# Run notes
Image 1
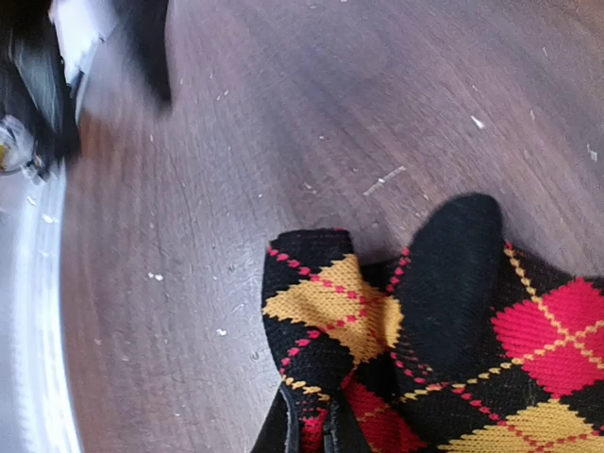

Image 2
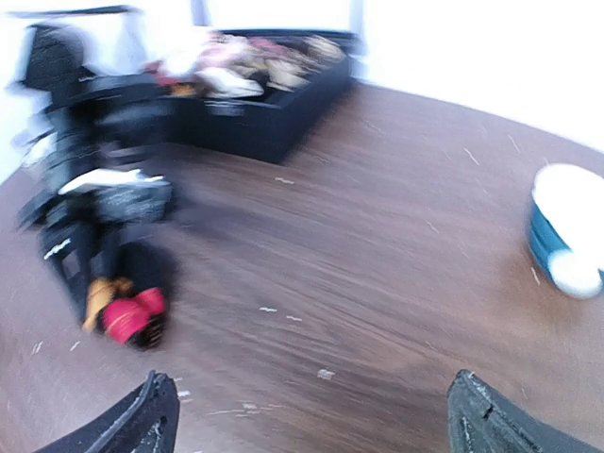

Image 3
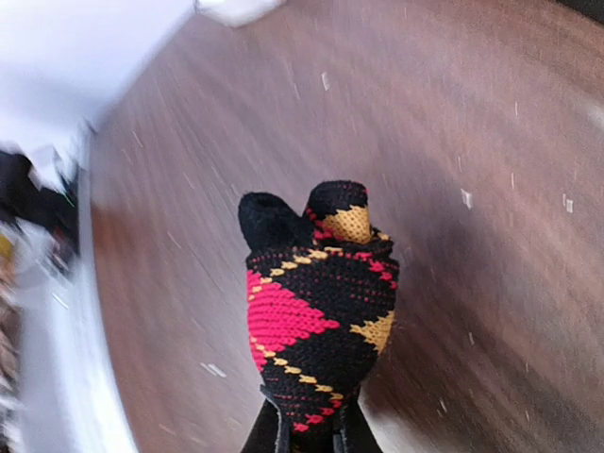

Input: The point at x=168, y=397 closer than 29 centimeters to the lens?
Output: yep
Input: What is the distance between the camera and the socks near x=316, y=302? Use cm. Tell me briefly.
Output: Depth: 7 centimeters.
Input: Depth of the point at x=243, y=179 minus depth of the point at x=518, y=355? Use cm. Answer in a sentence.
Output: I'd say 12 centimeters.
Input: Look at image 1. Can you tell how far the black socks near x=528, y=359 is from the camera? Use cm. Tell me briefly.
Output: 7 centimeters, roughly.
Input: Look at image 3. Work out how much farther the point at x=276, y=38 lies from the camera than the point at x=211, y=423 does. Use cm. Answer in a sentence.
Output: The point at x=276, y=38 is farther by 9 centimeters.
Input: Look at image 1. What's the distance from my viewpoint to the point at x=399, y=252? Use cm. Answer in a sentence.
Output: That's 10 centimeters.
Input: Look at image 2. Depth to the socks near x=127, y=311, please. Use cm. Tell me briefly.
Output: Close to 21 centimeters.
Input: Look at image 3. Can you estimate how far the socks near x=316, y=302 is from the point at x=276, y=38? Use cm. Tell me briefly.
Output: Around 27 centimeters.
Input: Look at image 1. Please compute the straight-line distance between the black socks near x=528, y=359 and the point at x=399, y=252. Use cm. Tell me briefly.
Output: 6 centimeters
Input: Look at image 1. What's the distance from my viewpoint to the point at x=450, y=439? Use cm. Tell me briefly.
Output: About 7 centimeters from the camera.
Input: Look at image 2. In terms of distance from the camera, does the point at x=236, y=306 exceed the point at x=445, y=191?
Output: nope
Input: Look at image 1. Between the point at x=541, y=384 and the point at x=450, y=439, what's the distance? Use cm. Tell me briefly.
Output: Roughly 3 centimeters.
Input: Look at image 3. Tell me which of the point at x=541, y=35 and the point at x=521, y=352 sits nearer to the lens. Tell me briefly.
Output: Should be the point at x=521, y=352.
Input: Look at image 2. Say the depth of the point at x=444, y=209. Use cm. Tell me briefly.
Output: Somewhere near 29 centimeters.
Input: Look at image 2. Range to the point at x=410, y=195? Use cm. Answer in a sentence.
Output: I'd say 31 centimeters.
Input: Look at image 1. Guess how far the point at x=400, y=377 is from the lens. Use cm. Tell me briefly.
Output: Maybe 8 centimeters.
